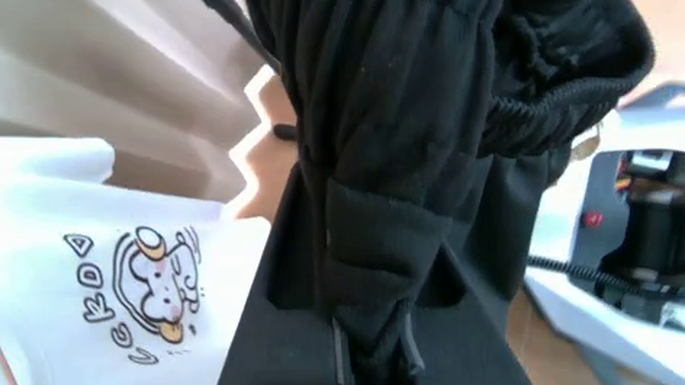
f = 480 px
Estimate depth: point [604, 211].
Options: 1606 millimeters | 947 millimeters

947 millimeters

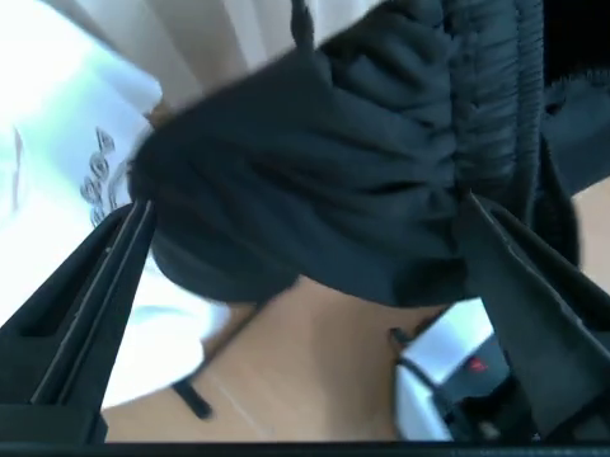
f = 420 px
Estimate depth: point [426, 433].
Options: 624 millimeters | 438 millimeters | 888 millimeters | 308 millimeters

888 millimeters

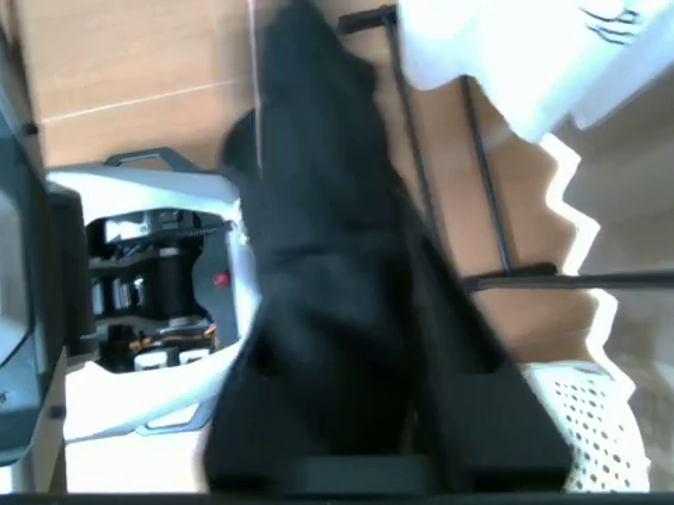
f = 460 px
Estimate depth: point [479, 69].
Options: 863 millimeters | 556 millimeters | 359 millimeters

863 millimeters

